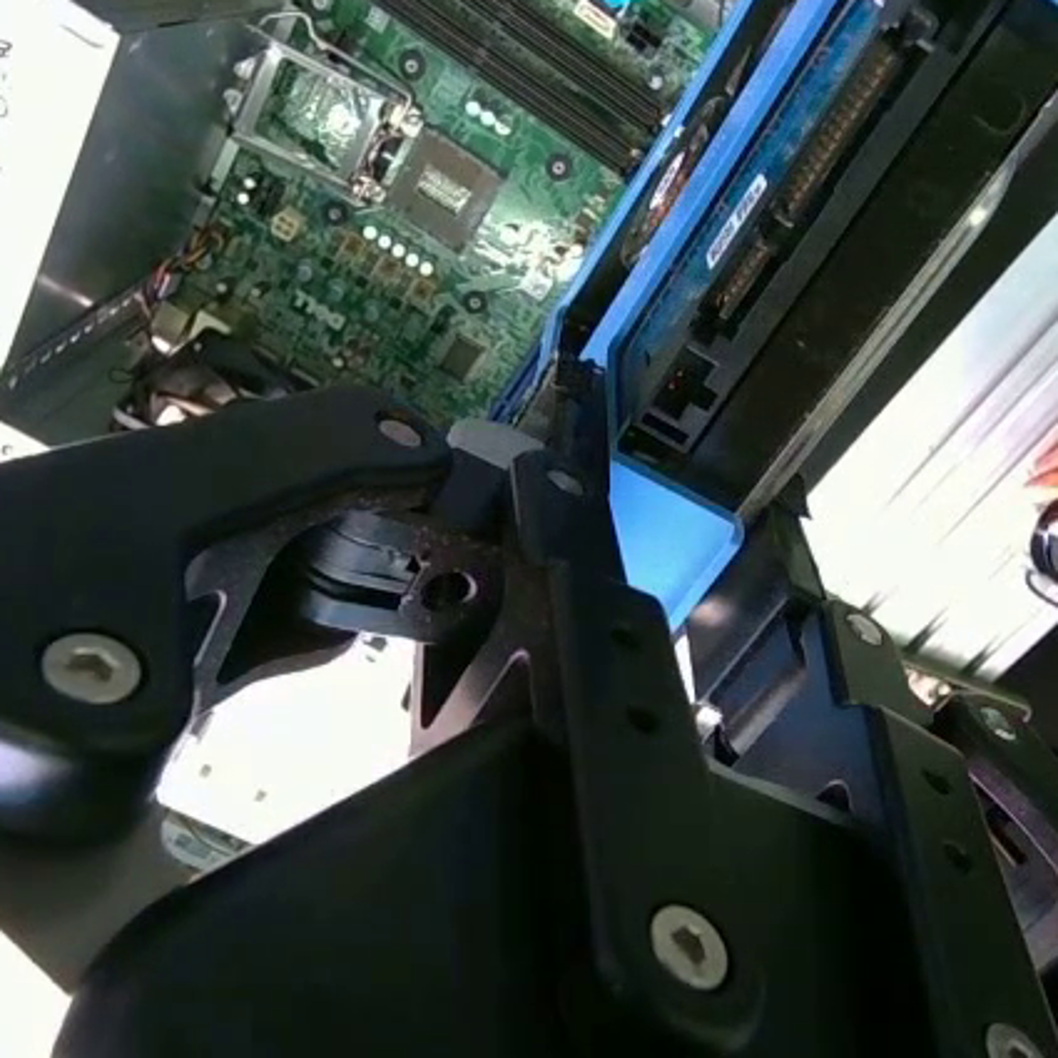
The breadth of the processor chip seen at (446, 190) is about 0.04m.
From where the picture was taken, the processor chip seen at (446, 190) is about 0.44m away.
